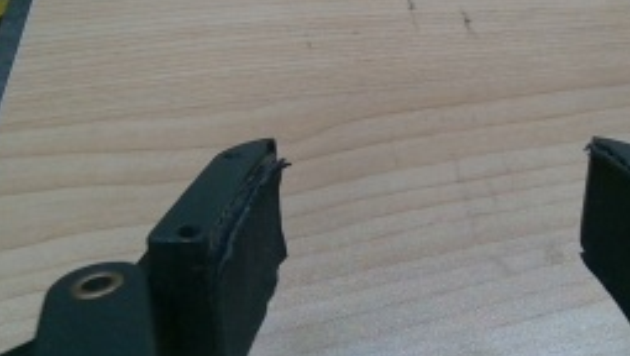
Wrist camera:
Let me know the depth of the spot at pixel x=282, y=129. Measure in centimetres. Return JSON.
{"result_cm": 18.5}
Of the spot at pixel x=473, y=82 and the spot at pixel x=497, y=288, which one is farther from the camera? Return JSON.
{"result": "spot at pixel x=473, y=82"}
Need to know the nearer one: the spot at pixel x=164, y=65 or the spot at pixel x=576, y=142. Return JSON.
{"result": "spot at pixel x=576, y=142"}
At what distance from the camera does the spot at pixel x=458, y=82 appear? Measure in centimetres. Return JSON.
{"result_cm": 19.2}
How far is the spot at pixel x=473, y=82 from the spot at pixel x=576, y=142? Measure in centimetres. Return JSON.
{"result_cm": 4.2}
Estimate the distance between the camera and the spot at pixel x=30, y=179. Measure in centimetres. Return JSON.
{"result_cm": 18.0}
